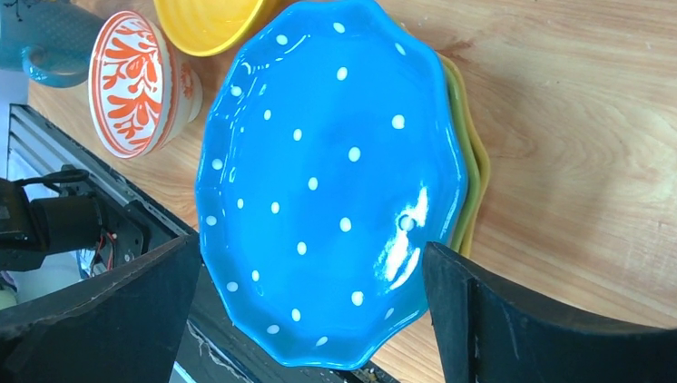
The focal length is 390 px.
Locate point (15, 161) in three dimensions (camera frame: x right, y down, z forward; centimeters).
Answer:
(-51.2, -4.8, 59.4)

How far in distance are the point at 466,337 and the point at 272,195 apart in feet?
0.532

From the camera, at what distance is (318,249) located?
0.708 ft

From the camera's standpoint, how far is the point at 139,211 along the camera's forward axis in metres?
0.410

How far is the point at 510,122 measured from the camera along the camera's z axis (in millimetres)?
206

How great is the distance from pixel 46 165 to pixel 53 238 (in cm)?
21.2

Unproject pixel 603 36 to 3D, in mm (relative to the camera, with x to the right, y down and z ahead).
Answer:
(122, -71, 183)

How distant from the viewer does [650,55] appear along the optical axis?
174mm

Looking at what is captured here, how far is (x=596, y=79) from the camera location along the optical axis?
18.5cm

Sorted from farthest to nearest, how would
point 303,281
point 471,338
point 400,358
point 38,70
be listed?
point 38,70
point 400,358
point 303,281
point 471,338

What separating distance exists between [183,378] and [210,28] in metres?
0.330

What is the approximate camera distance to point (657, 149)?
0.574ft

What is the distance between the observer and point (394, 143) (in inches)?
7.33

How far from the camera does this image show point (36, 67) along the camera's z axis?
1.098 feet

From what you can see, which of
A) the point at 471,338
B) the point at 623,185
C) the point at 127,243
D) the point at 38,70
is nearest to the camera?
the point at 471,338

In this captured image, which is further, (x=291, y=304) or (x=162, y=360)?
(x=291, y=304)

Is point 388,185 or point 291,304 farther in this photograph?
point 291,304

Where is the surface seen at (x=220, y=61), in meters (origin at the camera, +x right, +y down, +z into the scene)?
(-0.098, -0.109, 0.323)

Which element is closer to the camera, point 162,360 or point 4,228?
point 162,360

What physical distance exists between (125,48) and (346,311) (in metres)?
0.293

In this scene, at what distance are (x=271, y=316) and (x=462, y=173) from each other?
144 mm

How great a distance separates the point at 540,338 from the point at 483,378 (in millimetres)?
30

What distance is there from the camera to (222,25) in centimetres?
27.9
